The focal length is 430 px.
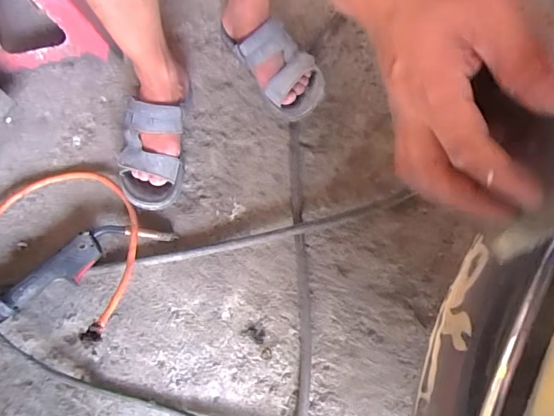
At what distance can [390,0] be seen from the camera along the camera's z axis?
0.23 metres

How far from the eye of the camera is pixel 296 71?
2.411 ft

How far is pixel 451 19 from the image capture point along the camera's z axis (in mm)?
214

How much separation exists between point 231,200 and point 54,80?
15.41 inches

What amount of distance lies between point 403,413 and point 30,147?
75.1 centimetres

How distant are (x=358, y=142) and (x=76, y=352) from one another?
57.7cm

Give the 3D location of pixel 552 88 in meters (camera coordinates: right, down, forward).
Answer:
(0.130, -0.056, 0.212)

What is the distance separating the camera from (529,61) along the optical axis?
213 mm

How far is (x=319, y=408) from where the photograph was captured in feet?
2.09

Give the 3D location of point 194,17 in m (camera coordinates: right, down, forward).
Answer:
(-0.157, -0.359, 0.840)

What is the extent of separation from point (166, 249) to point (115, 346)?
16.9 centimetres

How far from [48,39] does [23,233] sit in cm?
41.6

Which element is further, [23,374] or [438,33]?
[23,374]

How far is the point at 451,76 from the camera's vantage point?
0.709ft

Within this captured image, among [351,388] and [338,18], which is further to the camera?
[338,18]

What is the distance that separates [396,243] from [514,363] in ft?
1.43

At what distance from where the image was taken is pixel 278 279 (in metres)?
0.69

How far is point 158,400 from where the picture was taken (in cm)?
64.1

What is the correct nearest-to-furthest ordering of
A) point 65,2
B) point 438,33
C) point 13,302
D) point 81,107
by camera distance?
point 438,33, point 13,302, point 65,2, point 81,107

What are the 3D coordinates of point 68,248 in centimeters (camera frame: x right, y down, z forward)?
(-31.5, 6.1, 64.6)

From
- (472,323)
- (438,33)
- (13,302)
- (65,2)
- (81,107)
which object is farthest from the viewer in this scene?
(81,107)

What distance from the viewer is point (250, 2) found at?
708mm

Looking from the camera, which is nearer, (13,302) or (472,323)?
(472,323)
